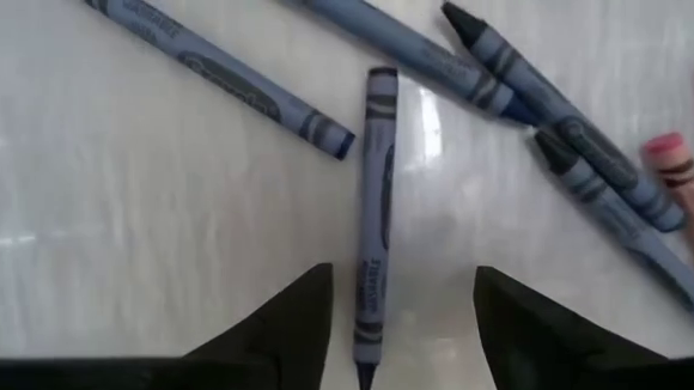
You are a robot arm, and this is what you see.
Input: How do I reposition the tool tip sideways and up or down so it's aimed at the blue crayon located at [148, 23]?
[A] left by 0.064 metres, down by 0.068 metres
[B] right by 0.064 metres, up by 0.068 metres
[C] left by 0.064 metres, up by 0.068 metres
[D] right by 0.064 metres, down by 0.068 metres
Output: C
Input: How far in front of the end effector tip, along its axis, is the blue crayon located at [148, 23]?
[A] 0.023 metres
[B] 0.011 metres
Output: B
